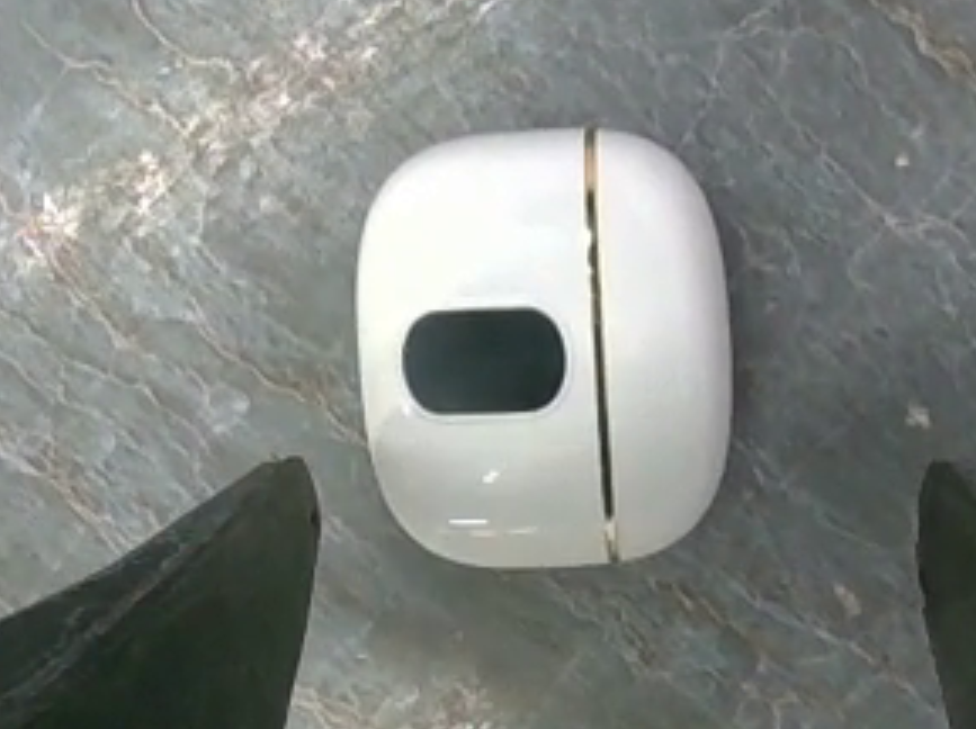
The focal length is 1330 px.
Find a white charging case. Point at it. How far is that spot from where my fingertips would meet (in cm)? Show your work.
Where the fingertips would meet: at (615, 497), depth: about 14.9 cm
White charging case: at (545, 285), depth: about 15.2 cm
Ahead = object depth - fingertip depth = 15.2 - 14.9 = 0.3 cm
Right of the fingertips: about -0.8 cm
Down from the fingertips: about -2.4 cm
Distance = sqrt(ahead^2 + right^2 + down^2) = sqrt(0.3^2 + (-0.8)^2 + (-2.4)^2) = 2.5 cm
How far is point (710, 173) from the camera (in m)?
0.17
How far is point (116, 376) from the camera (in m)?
0.18
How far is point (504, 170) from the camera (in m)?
0.15
